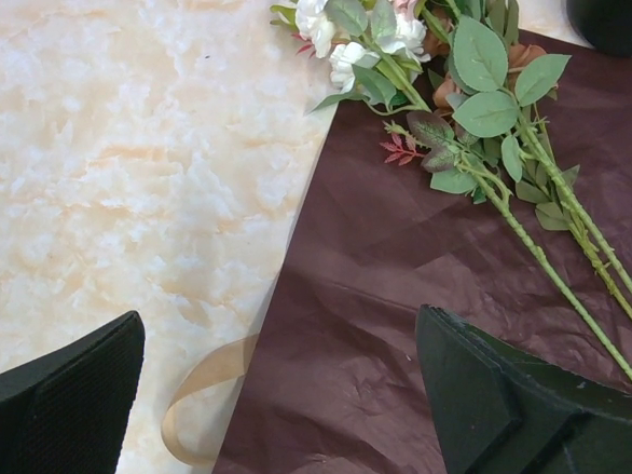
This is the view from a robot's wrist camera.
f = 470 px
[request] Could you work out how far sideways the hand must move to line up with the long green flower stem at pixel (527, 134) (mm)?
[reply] Right: 176 mm
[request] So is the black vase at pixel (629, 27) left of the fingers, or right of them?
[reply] Right
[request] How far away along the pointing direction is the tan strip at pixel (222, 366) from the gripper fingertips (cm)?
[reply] 8.1 cm
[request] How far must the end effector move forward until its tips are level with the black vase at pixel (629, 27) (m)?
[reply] 0.294 m
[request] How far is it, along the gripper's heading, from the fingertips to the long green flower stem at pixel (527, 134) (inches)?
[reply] 8.1 in
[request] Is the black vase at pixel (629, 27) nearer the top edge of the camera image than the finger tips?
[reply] Yes
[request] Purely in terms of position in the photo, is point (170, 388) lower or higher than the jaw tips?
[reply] Lower
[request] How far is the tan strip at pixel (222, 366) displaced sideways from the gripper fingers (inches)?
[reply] Left: 1.8 in
